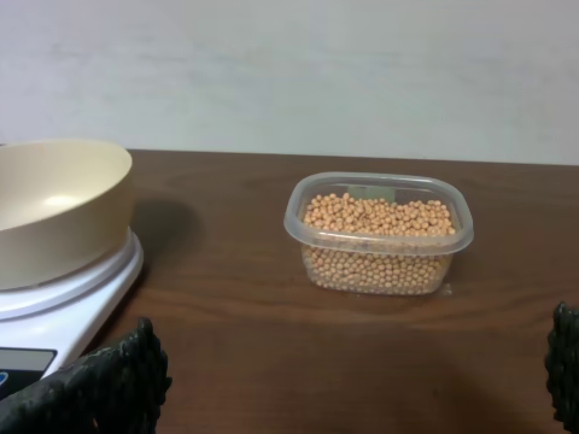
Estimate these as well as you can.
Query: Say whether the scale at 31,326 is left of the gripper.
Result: Yes
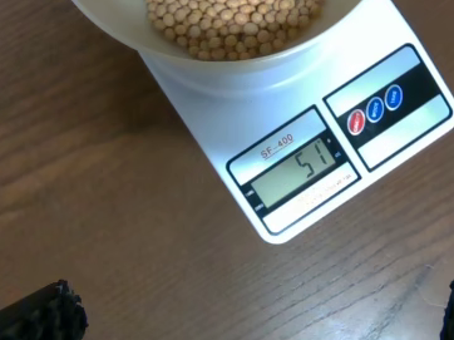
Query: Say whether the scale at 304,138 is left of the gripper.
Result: No
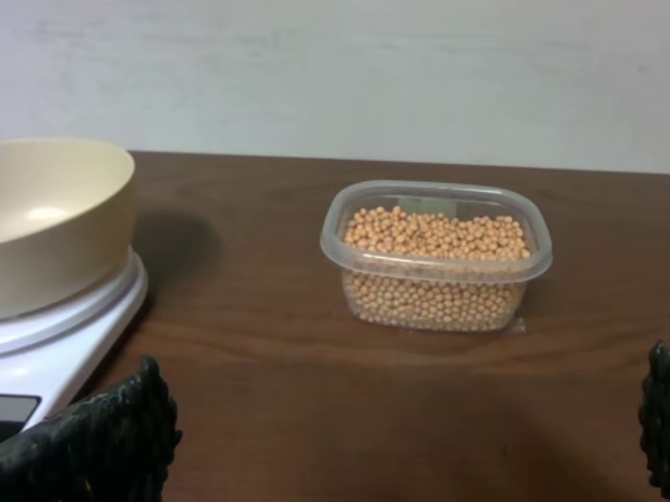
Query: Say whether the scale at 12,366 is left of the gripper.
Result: Yes
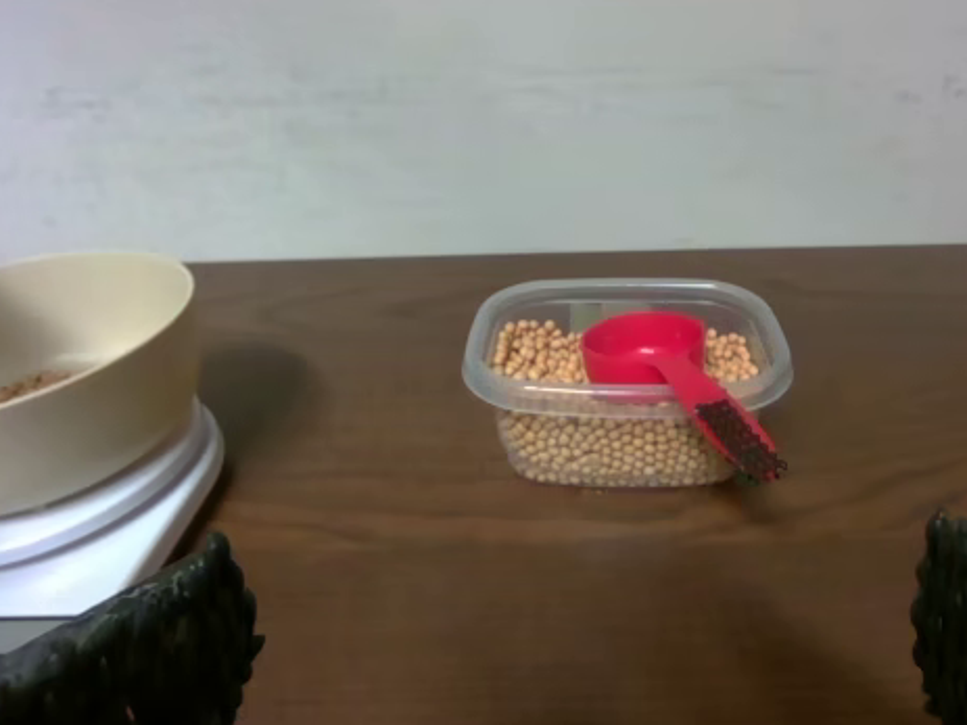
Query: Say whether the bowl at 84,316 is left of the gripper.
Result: Yes
